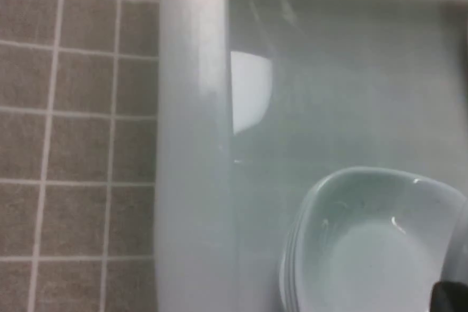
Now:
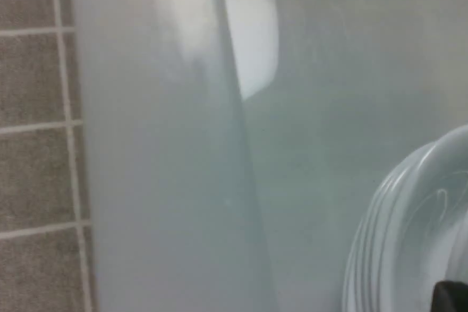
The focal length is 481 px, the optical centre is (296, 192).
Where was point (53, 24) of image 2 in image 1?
[112, 50]
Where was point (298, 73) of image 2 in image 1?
[274, 109]
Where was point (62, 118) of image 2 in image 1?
[109, 113]
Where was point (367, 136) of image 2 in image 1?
[316, 159]
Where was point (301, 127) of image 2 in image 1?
[271, 146]
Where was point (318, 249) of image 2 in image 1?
[270, 229]
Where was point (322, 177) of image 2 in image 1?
[280, 181]
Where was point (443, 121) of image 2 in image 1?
[371, 159]
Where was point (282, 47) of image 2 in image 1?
[266, 90]
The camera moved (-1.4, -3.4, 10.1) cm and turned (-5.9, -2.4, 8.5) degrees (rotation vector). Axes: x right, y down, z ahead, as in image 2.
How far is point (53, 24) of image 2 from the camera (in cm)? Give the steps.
Match in image 1: (112, 50)
Lens distortion: small
Corrected for the turn = (112, 50) rotated by (5.9, 2.4, -8.5) degrees = (106, 26)
Disparity in x = 106 − 53 = 53 px
Pixels from centre = 106 − 296 = -190 px
Depth = (focal length × move right − pixels from centre × move ahead) ÷ disparity = (481 × (-1.4) − (-190) × 10.1) ÷ 53 = (-673.4 − (-1919)) ÷ 53 = 1245.6 ÷ 53 = 23.5 cm
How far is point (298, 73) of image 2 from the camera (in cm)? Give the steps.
Match in image 1: (274, 109)
Lens distortion: small
Corrected for the turn = (274, 109) rotated by (5.9, 2.4, -8.5) degrees = (278, 60)
Disparity in x = 278 − 298 = -20 px
Pixels from centre = 278 − 296 = -18 px
Depth = (focal length × move right − pixels from centre × move ahead) ÷ disparity = (481 × (-1.4) − (-18) × 10.1) ÷ (-20) = (-673.4 − (-181.8)) ÷ (-20) = -491.6 ÷ (-20) = 24.6 cm
